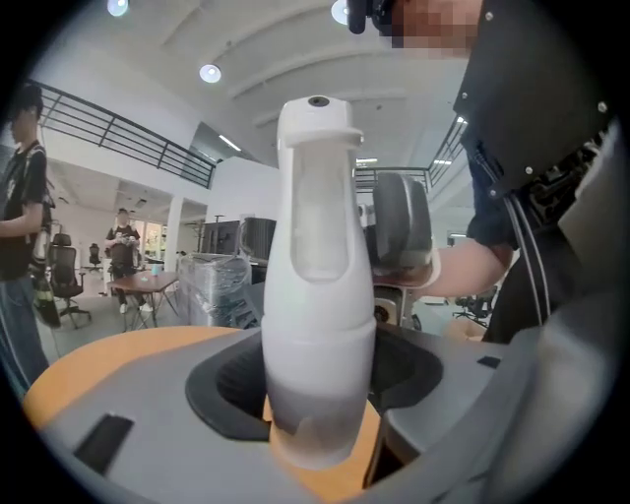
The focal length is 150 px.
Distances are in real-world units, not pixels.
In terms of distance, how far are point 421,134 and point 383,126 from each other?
62.42 inches

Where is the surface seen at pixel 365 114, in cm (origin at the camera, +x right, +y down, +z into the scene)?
(194.6, -515.3, 437.2)

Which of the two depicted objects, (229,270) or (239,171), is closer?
(229,270)

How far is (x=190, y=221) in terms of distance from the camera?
654.2 centimetres

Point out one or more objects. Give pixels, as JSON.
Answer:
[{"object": "upright spray bottle", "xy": [317, 335]}]

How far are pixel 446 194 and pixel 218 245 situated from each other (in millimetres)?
5694

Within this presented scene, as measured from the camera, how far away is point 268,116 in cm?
489.4

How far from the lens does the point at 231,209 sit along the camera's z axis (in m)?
3.80

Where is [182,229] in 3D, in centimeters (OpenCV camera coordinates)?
(-702.2, -101.0, 632.7)

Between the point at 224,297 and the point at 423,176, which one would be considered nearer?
the point at 224,297

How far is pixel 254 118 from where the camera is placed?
495.0 cm

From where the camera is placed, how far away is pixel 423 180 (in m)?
3.98

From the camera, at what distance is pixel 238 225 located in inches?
124.33

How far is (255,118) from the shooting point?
4946mm

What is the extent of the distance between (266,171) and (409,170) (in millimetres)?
4463

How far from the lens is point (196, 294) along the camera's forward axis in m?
1.23

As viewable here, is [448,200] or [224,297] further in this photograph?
[448,200]

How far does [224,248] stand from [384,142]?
7522 millimetres
